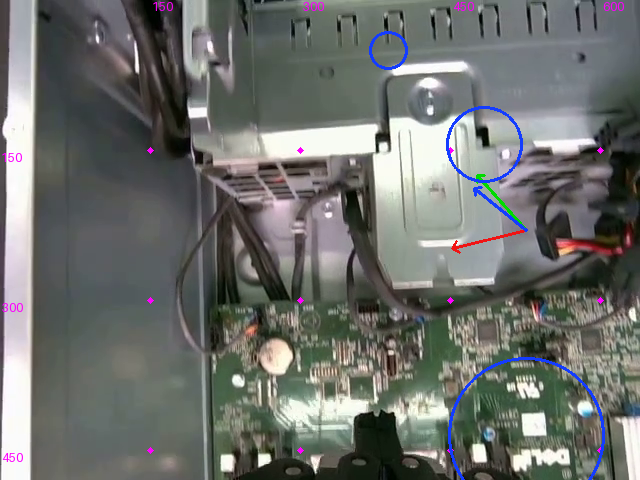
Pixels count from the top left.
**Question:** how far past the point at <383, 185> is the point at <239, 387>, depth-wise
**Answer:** 8.0 cm.

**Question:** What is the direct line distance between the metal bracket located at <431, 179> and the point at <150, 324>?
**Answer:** 13.0 cm.

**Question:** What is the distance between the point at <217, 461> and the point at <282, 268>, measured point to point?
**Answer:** 11.9 cm.

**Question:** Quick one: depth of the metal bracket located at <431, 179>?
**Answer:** 15.0 cm.

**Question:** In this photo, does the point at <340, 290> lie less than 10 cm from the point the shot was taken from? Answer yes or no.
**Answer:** No.

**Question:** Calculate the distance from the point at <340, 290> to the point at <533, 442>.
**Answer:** 13.9 cm.

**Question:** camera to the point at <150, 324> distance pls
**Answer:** 16.9 cm.

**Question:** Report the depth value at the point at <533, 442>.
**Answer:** 22.3 cm.

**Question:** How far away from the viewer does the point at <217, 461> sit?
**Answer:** 22.9 cm.

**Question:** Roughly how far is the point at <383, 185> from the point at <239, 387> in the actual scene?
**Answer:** 15.0 cm.

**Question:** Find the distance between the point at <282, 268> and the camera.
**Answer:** 25.0 cm.

